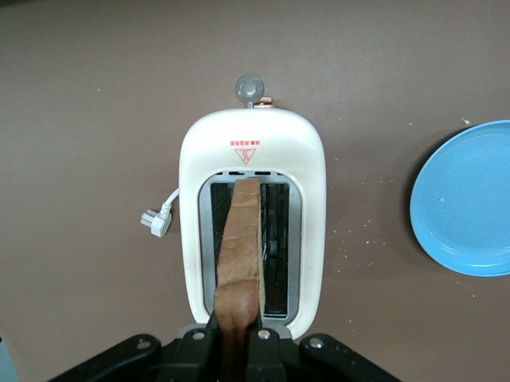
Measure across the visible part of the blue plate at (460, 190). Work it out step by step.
True size ≈ 18.0 cm
Edge pixels: (460, 133), (460, 272)
Size in pixels = 272 - 133 = 139 px
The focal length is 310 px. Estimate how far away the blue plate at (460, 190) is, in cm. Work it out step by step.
Depth = focal length · true size / size in pixels = 310 · 18.0 / 139 = 40.1 cm
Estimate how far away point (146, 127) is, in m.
0.416
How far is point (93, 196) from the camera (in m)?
0.447
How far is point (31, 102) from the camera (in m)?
0.421
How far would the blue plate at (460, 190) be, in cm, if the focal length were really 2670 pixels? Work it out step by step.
Depth = focal length · true size / size in pixels = 2670 · 18.0 / 139 = 345.8 cm
